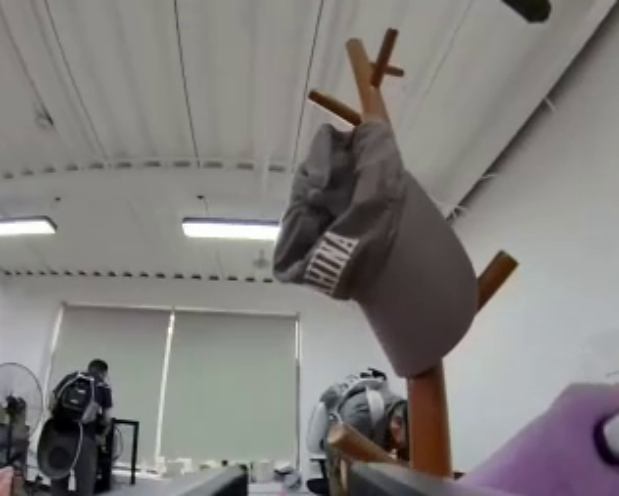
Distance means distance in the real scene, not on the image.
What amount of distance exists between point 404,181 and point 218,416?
356.6cm

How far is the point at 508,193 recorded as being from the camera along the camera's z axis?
6.244 feet

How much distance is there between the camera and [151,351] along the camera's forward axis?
3.220 m

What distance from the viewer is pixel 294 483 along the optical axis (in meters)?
2.495

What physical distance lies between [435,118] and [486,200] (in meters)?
0.748

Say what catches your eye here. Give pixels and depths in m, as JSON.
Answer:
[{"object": "pole", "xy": [428, 414], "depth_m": 0.184}]

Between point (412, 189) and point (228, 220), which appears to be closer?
point (412, 189)

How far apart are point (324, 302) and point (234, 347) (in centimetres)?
133.5

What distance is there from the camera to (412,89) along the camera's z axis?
1741mm

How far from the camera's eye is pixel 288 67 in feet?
5.366

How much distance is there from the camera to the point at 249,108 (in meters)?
1.840

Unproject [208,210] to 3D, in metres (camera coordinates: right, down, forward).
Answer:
(-0.894, -0.353, 2.616)

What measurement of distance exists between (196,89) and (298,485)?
363.1cm

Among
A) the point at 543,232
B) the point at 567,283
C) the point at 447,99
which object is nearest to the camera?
the point at 567,283

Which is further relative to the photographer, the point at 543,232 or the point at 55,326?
the point at 55,326

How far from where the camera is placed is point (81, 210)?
2.448 m

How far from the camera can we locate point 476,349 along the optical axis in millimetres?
1940

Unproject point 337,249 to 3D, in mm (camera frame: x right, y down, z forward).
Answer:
(20, 1, 213)
